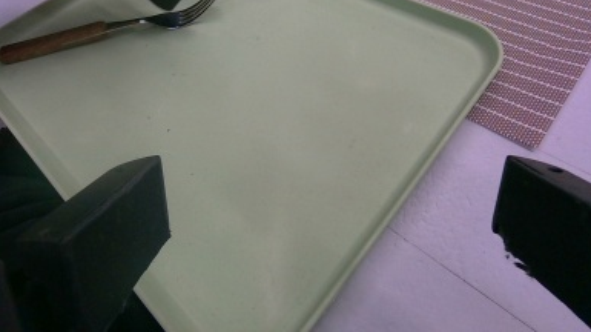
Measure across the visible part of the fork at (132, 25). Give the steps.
Actual size ≈ 19.0 cm
Edges: (1, 61), (210, 4)
Apparent size = √((210 − 1)² + (61 − 4)²) = 217 px
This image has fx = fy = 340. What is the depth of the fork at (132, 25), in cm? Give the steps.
Distance from the camera = focal length × actual size ÷ apparent size = 340 × 19.0 ÷ 217 = 29.8 cm
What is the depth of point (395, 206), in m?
0.177
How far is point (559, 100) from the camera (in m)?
0.210
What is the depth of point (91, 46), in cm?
29.4
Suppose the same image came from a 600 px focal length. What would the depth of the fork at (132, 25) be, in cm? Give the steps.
Distance from the camera = focal length × actual size ÷ apparent size = 600 × 19.0 ÷ 217 = 52.5 cm
